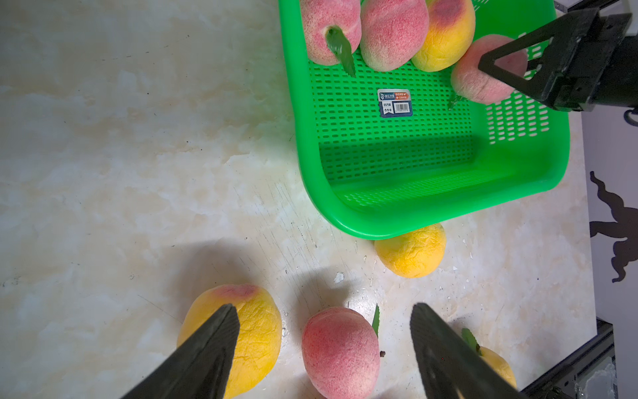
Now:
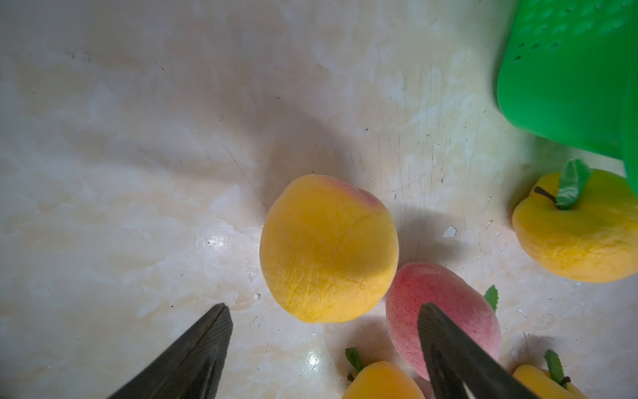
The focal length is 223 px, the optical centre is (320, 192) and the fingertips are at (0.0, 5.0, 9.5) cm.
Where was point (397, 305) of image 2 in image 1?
[305, 355]
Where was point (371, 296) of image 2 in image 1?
[258, 361]
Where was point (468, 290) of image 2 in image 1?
[346, 319]
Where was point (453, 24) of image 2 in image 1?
[280, 157]
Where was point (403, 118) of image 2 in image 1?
[269, 220]
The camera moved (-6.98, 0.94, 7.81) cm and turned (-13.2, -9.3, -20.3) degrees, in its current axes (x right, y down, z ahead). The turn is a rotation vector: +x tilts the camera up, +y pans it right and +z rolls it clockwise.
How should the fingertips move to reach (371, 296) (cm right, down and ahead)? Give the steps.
Same point in image 1: (258, 361)
Lens distortion: small
Without the rotation = (258, 361) rotated by (13.2, 9.3, 20.3) degrees = (262, 267)
Disparity in x = 262 − 371 = -109 px
Pixels from centre = 262 − 320 = -58 px
Depth = (focal length × move right − pixels from centre × move ahead) / disparity = (223 × (-6.98) − (-58) × 7.81) / (-109) = (-1556.54 − (-452.98)) / (-109) = -1103.56 / (-109) = 10.1 cm
Right of the camera ≈ 2.3 cm
Down from the camera ≈ 4.4 cm
Offset = (right, down, depth) − fingertips = (2.3, 4.4, 10.1) − (0.0, 5.0, 9.5) = (2.3, -0.6, 0.6) cm
If I closed now, would that point be between the fingertips? maybe
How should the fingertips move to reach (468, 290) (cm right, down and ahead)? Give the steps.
Same point in image 1: (346, 319)
Lens distortion: small
Without the rotation = (346, 319) rotated by (13.2, 9.3, 20.3) degrees = (345, 267)
Disparity in x = 345 − 468 = -123 px
Pixels from centre = 345 − 320 = 25 px
Depth = (focal length × move right − pixels from centre × move ahead) / disparity = (223 × (-6.98) − 25 × 7.81) / (-123) = (-1556.54 − 195.25) / (-123) = -1751.79 / (-123) = 14.2 cm
Right of the camera ≈ 9.4 cm
Down from the camera ≈ 5.9 cm
Offset = (right, down, depth) − fingertips = (9.4, 5.9, 14.2) − (0.0, 5.0, 9.5) = (9.4, 0.9, 4.7) cm
If I closed now, would that point be between the fingertips? no
